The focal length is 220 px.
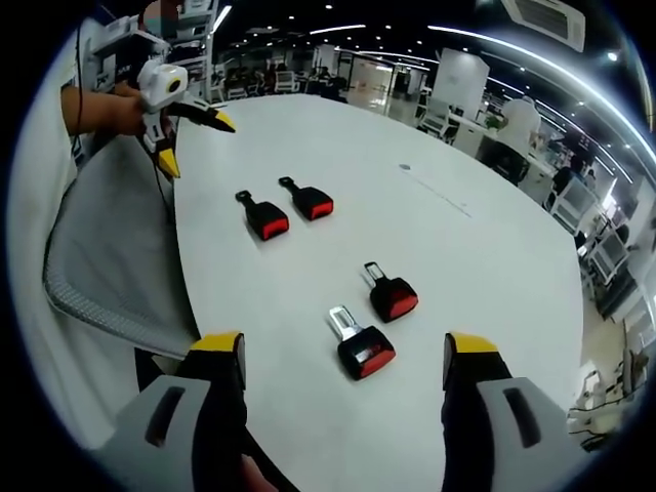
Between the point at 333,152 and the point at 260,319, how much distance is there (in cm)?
57.4

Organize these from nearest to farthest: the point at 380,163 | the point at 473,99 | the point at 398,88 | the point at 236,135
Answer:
1. the point at 380,163
2. the point at 236,135
3. the point at 473,99
4. the point at 398,88

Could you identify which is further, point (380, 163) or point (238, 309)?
point (380, 163)

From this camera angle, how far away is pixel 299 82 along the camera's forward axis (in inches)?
163.96

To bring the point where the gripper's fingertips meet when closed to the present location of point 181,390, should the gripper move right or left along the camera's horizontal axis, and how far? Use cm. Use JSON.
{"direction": "left", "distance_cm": 5.5}

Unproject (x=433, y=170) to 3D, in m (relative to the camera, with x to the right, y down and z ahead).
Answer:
(0.346, -0.261, 0.683)

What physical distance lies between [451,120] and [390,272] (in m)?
3.251

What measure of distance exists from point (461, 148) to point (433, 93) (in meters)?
3.065

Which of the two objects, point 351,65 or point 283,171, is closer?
point 283,171

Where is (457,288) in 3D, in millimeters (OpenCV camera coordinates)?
(203, 73, 315)

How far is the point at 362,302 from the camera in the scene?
0.280m

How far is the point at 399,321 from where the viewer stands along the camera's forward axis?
0.264m

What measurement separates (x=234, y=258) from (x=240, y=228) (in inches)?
2.84

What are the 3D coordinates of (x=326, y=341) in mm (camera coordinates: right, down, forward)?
(-10, 113, 235)

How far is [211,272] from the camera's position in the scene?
27.9 cm

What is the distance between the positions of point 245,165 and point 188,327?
17.80 inches

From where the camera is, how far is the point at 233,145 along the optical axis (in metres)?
0.646

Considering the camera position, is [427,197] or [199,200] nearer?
[199,200]

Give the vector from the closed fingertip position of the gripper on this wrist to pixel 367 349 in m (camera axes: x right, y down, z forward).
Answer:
(0.030, 0.048, 0.083)

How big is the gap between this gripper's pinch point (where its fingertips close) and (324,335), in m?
0.124

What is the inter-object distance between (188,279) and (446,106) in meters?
3.626

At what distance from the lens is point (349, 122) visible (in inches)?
39.79

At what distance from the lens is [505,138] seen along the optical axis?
187.4 centimetres

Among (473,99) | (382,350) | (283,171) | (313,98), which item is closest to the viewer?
(382,350)

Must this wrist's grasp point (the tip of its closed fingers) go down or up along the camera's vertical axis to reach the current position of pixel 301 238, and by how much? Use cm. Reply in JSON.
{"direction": "up", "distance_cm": 7.2}

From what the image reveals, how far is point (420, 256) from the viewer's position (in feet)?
1.177

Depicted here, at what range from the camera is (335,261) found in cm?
32.6
